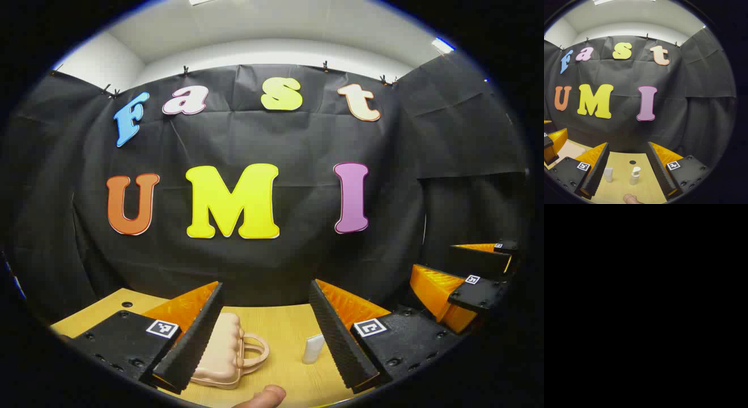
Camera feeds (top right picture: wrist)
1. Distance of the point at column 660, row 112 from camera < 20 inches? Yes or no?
no
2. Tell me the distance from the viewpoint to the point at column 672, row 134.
Somewhere near 82.5 centimetres.
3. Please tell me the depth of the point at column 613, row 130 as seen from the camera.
The depth is 69.6 centimetres.
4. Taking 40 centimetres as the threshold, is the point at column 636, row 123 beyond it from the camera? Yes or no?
yes
